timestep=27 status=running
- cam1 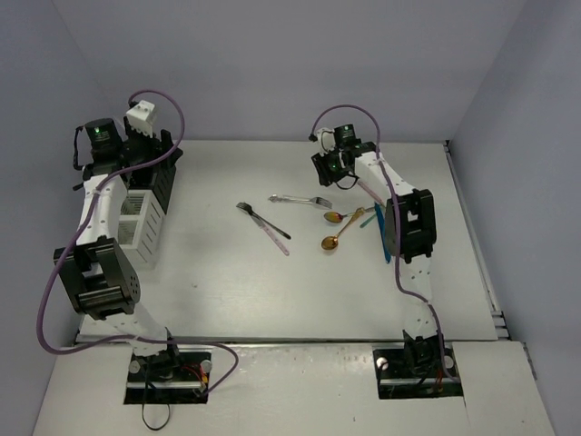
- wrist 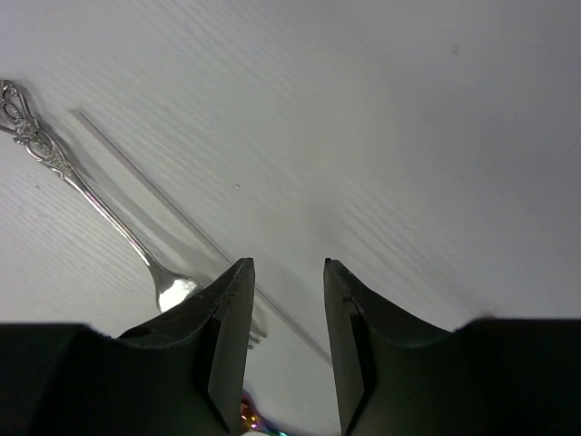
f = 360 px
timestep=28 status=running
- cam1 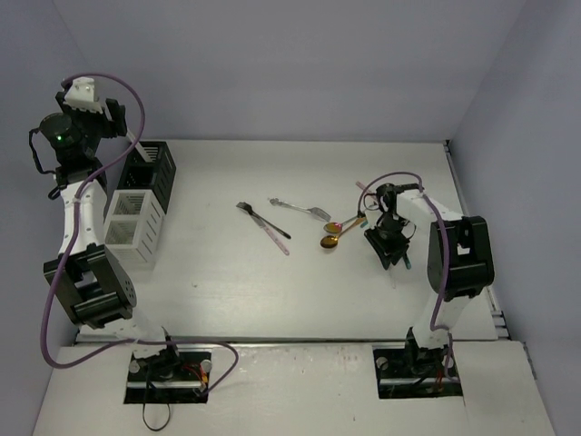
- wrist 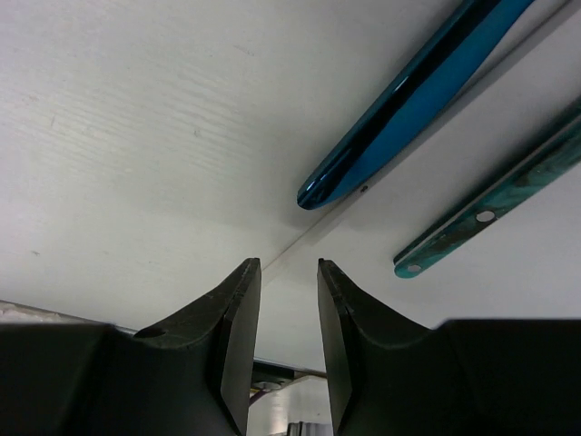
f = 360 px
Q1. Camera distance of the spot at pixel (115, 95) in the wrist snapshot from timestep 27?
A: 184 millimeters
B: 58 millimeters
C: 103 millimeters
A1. A

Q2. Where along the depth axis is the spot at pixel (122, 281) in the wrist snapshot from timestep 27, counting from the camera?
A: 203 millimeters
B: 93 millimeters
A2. A

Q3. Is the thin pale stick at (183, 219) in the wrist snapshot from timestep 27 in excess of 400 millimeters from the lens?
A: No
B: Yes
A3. A

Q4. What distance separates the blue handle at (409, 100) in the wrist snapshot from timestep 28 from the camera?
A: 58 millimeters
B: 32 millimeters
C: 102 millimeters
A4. C

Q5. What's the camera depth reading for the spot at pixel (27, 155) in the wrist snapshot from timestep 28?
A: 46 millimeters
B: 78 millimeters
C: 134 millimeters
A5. C

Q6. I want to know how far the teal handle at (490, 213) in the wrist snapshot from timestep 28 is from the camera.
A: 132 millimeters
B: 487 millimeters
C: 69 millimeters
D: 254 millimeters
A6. A

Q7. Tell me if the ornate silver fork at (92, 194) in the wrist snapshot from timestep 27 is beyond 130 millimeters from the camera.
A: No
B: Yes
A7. B

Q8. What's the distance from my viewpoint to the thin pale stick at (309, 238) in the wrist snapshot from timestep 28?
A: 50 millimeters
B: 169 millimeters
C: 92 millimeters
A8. B

